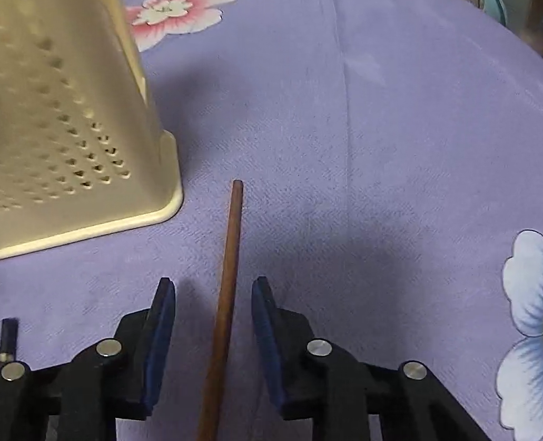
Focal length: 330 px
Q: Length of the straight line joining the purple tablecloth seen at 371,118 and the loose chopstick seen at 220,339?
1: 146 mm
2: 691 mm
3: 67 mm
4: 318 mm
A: 1
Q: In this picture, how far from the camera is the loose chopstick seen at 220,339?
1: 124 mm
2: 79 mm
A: 1
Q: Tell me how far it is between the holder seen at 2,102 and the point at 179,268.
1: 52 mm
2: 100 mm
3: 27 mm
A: 2
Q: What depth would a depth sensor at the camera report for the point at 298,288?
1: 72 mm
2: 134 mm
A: 2
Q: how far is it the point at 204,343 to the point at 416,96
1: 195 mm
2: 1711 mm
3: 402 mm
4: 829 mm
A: 1
